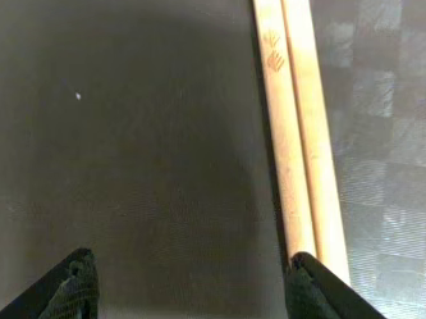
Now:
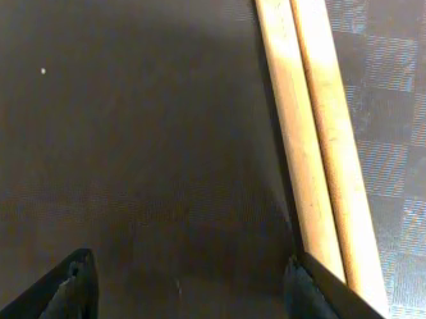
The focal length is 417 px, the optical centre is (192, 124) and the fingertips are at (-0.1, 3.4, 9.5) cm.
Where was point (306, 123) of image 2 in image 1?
[293, 143]
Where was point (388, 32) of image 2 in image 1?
[370, 66]
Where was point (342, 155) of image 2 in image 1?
[321, 171]
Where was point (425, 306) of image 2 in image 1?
[402, 299]
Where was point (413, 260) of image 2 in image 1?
[392, 260]
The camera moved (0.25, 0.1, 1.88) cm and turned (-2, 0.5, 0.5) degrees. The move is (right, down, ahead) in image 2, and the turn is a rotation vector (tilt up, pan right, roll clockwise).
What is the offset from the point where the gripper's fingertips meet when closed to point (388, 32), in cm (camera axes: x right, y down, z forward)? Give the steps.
Match in image 1: (370, 66)
Lens distortion: small
With the camera's turn undone = (370, 66) rotated by (2, -0.5, -0.5) degrees = (366, 50)
Parallax in x = 366 - 388 = -22 px
Pixels from centre = 366 - 192 = 174 px
Depth = (focal length · move right - pixels from centre · move ahead) / parallax = (417 · 0.25 - 174 · 1.88) / (-22) = (104.25 - 327.12) / (-22) = -222.87 / (-22) = 10.1 cm
Right of the camera = (x - centre x) · depth / focal length = (388 - 192) · 10.1 / 417 = 4.7 cm
Down from the camera = (y - centre y) · depth / focal length = (32 - 124) · 10.1 / 417 = -2.2 cm
Offset = (right, down, depth) - fingertips = (4.7, -2.2, 10.1) - (-0.1, 3.4, 9.5) = (4.8, -5.6, 0.6) cm
If I closed now, would that point be between the fingertips? no
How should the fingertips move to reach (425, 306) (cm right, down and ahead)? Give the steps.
Match in image 1: (402, 299)
Lens distortion: small
With the camera's turn undone = (402, 299) rotated by (2, -0.5, -0.5) degrees = (396, 280)
Parallax in x = 396 - 425 = -29 px
Pixels from centre = 396 - 192 = 204 px
Depth = (focal length · move right - pixels from centre · move ahead) / parallax = (417 · 0.25 - 204 · 1.88) / (-29) = (104.25 - 383.52) / (-29) = -279.27 / (-29) = 9.6 cm
Right of the camera = (x - centre x) · depth / focal length = (425 - 192) · 9.6 / 417 = 5.4 cm
Down from the camera = (y - centre y) · depth / focal length = (306 - 124) · 9.6 / 417 = 4.2 cm
Offset = (right, down, depth) - fingertips = (5.4, 4.2, 9.6) - (-0.1, 3.4, 9.5) = (5.5, 0.8, 0.1) cm
If I closed now, would that point be between the fingertips? no
